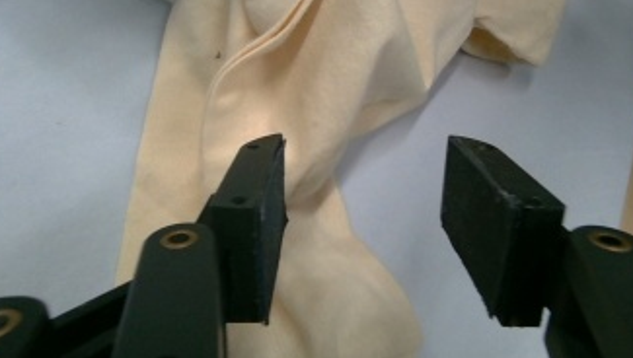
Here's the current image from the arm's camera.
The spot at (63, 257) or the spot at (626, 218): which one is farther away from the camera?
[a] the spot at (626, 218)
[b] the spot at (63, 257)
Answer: [a]
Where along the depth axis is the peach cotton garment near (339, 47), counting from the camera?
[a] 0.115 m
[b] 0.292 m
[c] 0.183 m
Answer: [a]
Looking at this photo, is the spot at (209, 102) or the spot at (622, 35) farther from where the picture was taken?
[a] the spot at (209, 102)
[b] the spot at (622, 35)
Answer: [b]
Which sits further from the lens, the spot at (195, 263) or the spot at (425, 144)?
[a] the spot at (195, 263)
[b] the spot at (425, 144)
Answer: [b]
